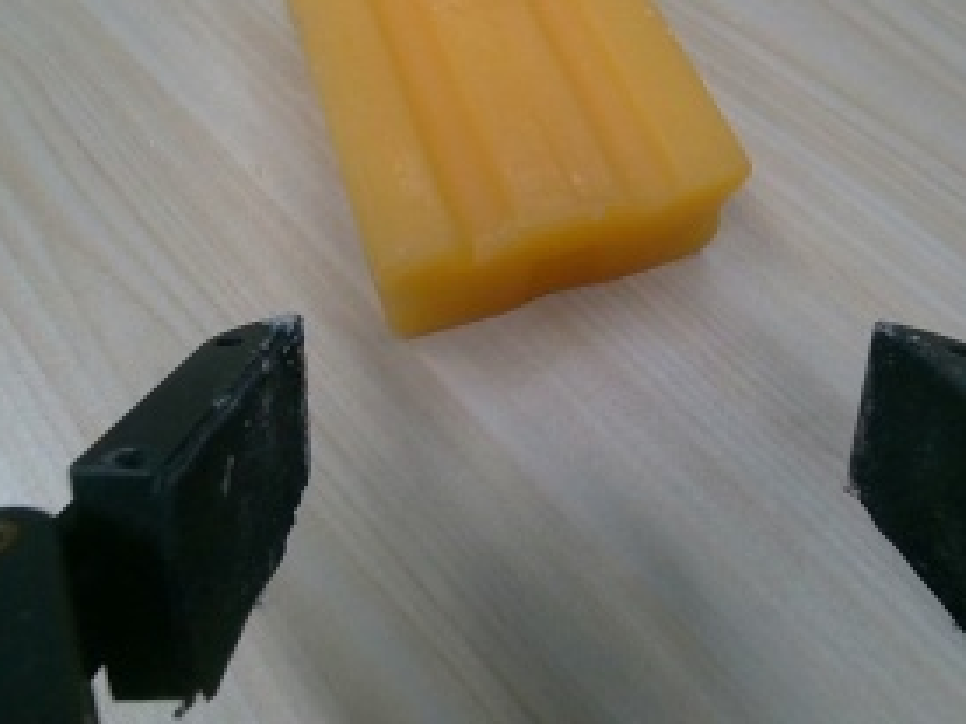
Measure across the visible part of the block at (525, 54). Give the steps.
Actual size ~ 7.0 cm
Edge pixels: (326, 117), (657, 13)
Size in pixels = sqrt((657 - 326)**2 + (117 - 13)**2) = 347 px
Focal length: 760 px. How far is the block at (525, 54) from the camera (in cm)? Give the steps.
Depth = focal length * actual size / size in pixels = 760 * 7.0 / 347 = 15.3 cm
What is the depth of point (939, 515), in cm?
8.1
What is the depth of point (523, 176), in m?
0.136
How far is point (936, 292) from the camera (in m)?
0.164
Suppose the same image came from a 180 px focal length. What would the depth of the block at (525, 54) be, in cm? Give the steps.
Depth = focal length * actual size / size in pixels = 180 * 7.0 / 347 = 3.6 cm
